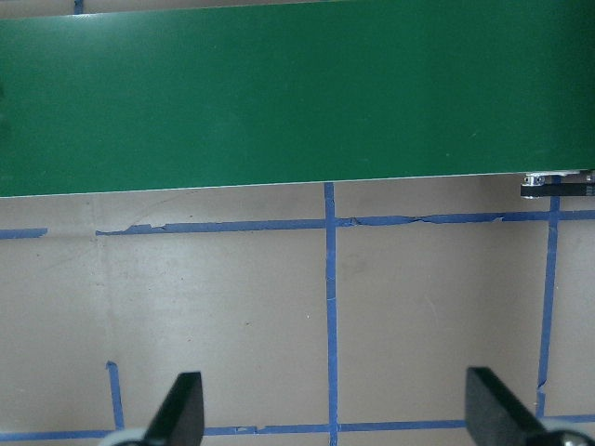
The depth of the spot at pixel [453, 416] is 49.3 centimeters.
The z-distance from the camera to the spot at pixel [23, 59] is 36.5 centimeters.
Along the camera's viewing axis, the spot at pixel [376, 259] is 46.4 centimeters out.
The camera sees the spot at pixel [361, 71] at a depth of 36.7 centimeters.
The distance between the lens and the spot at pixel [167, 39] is 36.4 centimeters.
